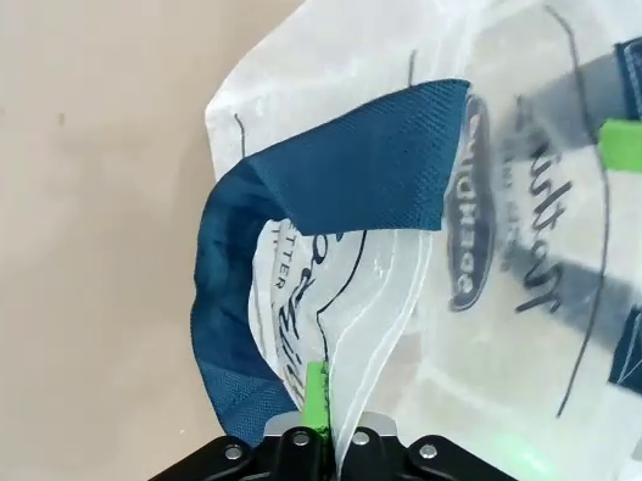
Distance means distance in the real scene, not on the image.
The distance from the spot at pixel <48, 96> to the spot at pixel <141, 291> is 18.2 centimeters.
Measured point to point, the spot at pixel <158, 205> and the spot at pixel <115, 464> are 24.5 centimeters apart.
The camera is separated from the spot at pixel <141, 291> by 34.7 centimeters.
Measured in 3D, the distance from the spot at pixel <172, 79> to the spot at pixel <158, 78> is 1.1 centimeters.
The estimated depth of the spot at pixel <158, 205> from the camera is 34.6 centimeters.
